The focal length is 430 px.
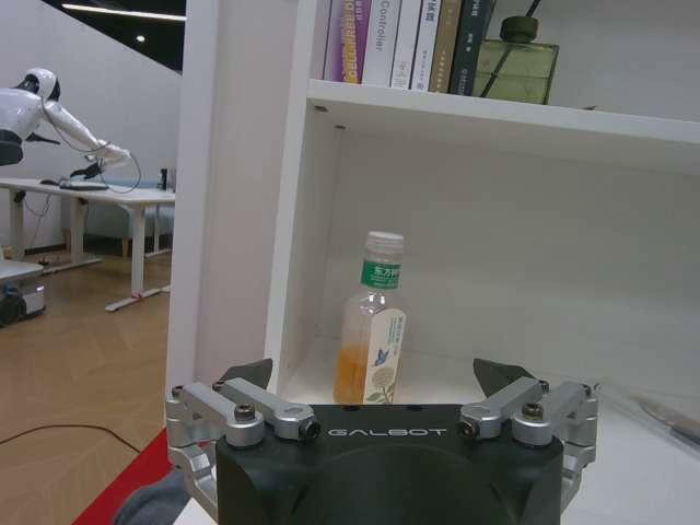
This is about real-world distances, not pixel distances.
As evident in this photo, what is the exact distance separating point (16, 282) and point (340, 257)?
102.94 inches

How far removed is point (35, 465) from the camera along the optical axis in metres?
1.374

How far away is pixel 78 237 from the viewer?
3.616 metres

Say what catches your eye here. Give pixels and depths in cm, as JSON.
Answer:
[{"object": "juice bottle", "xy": [371, 319], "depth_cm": 45.0}]

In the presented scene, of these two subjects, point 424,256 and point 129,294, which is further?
point 129,294

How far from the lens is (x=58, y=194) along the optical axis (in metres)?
2.797

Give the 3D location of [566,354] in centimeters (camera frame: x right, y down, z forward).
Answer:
(33.5, 13.6, 66.5)

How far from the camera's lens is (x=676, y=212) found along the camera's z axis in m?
0.609

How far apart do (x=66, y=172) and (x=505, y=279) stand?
14.483ft

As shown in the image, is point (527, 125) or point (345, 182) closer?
point (527, 125)

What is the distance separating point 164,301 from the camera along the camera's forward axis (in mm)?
3032

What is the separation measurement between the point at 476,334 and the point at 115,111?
15.907ft

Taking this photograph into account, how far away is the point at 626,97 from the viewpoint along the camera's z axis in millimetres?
596

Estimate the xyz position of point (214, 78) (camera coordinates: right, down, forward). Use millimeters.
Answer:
(-211, -295, 667)

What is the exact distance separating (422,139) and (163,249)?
4517 mm

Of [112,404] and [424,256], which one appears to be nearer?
[424,256]

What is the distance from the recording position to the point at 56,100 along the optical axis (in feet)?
8.516

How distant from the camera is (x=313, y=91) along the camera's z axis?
16.37 inches
